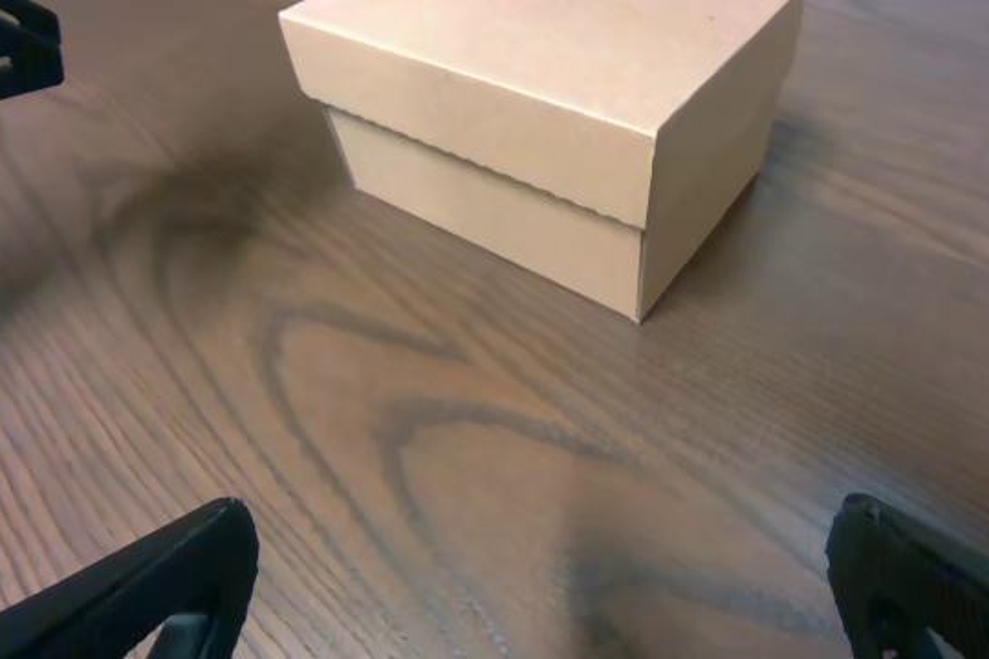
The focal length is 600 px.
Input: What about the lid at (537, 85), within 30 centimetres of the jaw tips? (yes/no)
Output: yes
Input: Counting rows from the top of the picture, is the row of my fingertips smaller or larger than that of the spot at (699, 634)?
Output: smaller
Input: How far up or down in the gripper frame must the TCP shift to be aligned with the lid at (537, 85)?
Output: 6.2 centimetres up
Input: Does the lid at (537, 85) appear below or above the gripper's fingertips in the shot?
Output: above
